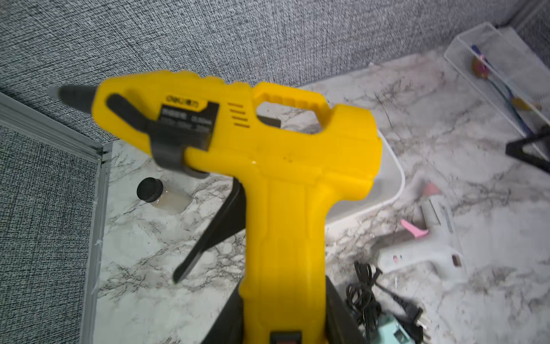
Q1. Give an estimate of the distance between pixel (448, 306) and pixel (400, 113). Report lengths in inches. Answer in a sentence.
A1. Taking depth into account, pixel (448, 306) and pixel (400, 113) are 14.2 in apart.

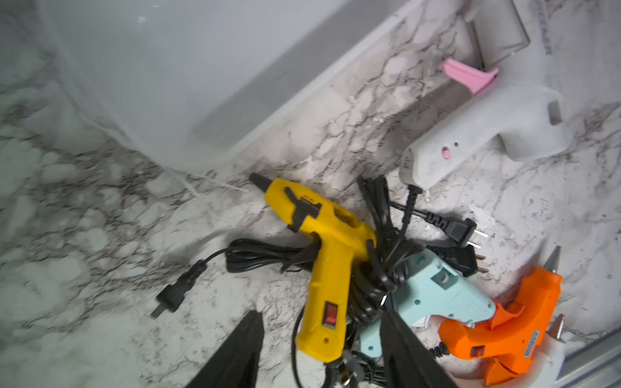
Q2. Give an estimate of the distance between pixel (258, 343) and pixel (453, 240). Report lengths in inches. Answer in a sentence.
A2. Taking depth into account, pixel (258, 343) and pixel (453, 240) are 8.0 in apart.

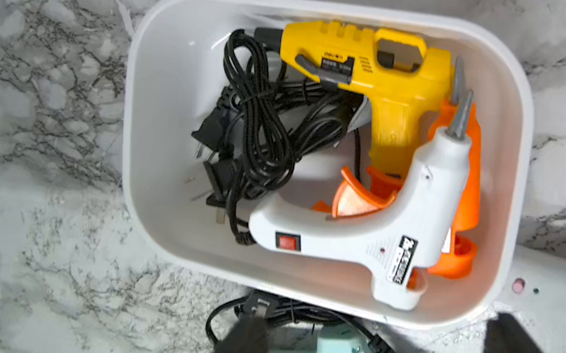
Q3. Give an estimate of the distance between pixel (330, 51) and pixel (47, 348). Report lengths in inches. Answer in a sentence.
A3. Taking depth into account, pixel (330, 51) and pixel (47, 348) are 15.0 in apart.

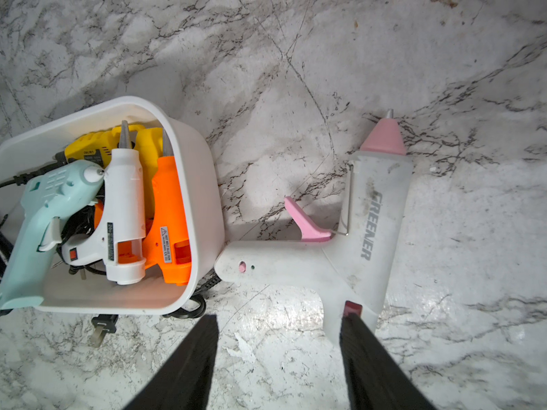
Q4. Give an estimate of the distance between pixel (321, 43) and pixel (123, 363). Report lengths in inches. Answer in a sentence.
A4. Taking depth into account, pixel (321, 43) and pixel (123, 363) are 16.2 in apart.

